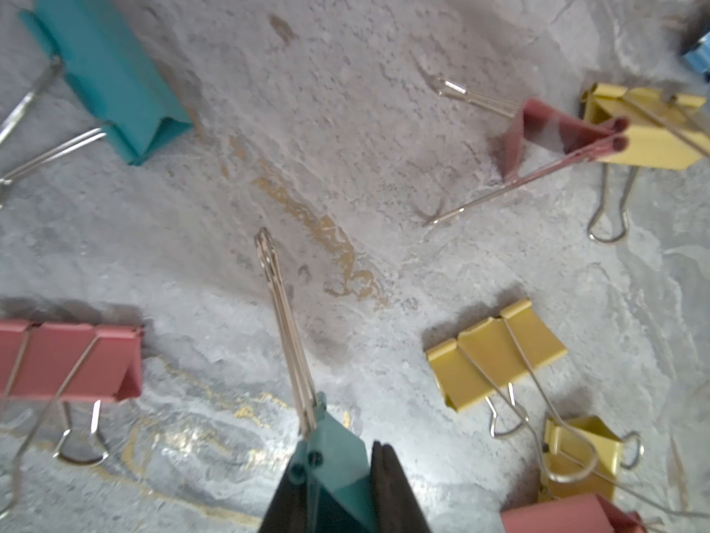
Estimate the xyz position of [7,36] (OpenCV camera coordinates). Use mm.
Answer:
(-117, -72, 104)

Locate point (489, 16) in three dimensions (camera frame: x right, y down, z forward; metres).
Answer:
(0.052, -0.091, 0.130)

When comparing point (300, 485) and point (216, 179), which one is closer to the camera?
point (300, 485)

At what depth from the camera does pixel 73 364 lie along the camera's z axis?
10.8cm

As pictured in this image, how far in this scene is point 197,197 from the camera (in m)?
0.121

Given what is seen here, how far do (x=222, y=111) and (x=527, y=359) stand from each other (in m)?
0.150

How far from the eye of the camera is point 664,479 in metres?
0.179

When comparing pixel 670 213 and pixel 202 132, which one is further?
pixel 670 213

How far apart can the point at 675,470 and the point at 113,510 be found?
282mm

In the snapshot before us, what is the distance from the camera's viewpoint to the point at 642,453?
17.4cm

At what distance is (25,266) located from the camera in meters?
0.114

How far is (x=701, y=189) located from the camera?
6.16 inches

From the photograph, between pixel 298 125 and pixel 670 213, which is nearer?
pixel 298 125

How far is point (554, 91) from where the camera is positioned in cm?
13.9

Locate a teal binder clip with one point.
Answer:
[334,442]

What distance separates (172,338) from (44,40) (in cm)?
10.2

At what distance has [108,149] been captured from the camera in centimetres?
11.4

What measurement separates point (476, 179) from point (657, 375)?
0.449 ft
